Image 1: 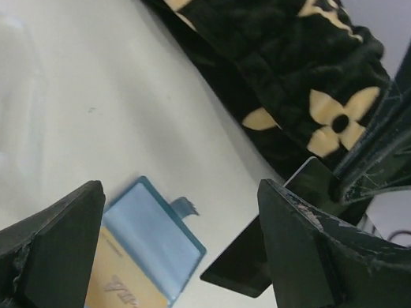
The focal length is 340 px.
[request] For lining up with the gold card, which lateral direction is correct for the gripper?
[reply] left
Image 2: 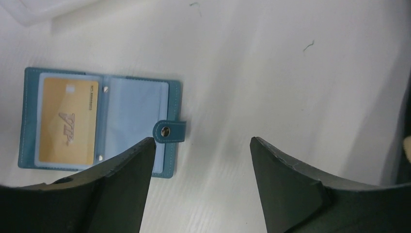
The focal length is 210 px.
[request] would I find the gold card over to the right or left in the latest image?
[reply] left
